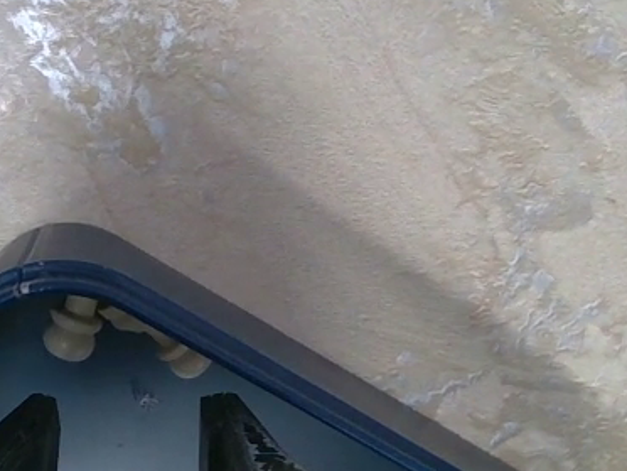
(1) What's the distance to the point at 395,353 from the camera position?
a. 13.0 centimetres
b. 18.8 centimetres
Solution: b. 18.8 centimetres
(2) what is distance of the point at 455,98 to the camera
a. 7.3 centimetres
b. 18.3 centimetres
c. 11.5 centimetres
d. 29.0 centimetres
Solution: b. 18.3 centimetres
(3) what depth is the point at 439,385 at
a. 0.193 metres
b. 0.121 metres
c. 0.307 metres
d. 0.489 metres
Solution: a. 0.193 metres
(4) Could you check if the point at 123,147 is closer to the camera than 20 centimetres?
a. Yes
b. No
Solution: a. Yes
